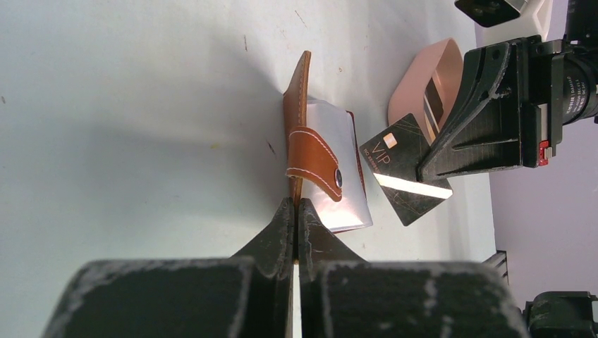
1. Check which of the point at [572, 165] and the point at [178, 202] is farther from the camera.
Between the point at [572, 165] and the point at [178, 202], the one lying at greater depth is the point at [572, 165].
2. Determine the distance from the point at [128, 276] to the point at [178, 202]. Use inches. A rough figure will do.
Straight-line distance, the point at [128, 276] to the point at [178, 202]: 5 in.
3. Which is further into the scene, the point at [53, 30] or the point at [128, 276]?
Between the point at [53, 30] and the point at [128, 276], the one lying at greater depth is the point at [53, 30].
